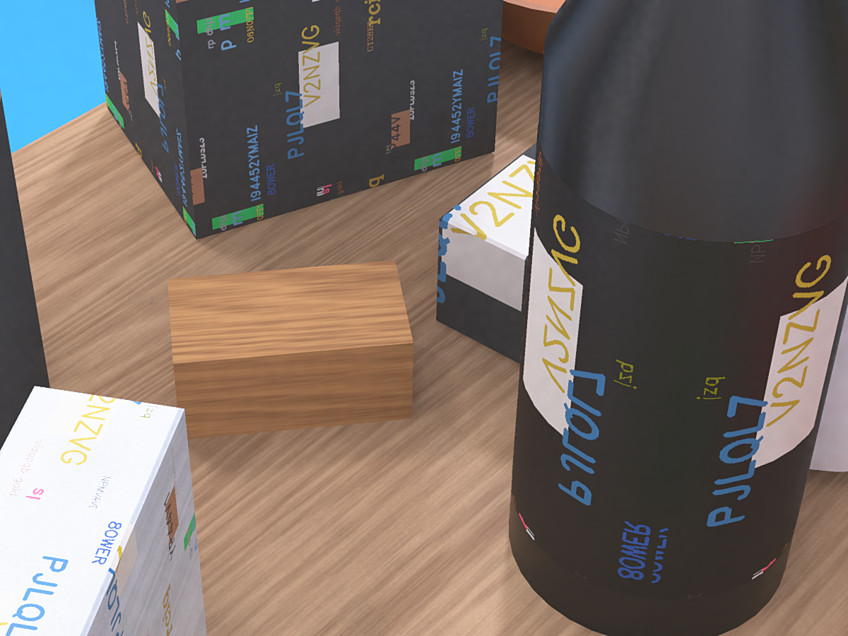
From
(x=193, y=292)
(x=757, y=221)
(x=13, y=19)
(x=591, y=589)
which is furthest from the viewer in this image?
(x=13, y=19)

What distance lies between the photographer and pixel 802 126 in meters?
0.292

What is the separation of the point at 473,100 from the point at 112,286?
0.379 feet

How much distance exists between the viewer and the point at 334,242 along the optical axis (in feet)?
1.572

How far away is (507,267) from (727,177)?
0.444 feet

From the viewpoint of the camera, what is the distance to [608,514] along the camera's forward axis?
1.162 ft

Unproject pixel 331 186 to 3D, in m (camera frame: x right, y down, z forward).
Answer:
(-0.026, -0.037, 0.490)

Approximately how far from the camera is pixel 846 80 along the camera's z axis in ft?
0.966

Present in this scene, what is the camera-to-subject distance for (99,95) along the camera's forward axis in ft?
6.571

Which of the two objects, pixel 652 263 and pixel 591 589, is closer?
pixel 652 263

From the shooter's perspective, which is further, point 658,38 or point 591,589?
point 591,589

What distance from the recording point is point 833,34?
291mm

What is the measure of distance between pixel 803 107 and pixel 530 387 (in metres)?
0.092

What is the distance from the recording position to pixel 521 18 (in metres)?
0.522

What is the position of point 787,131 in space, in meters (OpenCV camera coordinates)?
(0.061, -0.031, 0.291)

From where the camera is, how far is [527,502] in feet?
1.231

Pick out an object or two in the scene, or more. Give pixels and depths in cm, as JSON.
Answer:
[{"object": "block", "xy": [290, 349], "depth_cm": 40.9}]

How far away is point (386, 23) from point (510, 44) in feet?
0.333
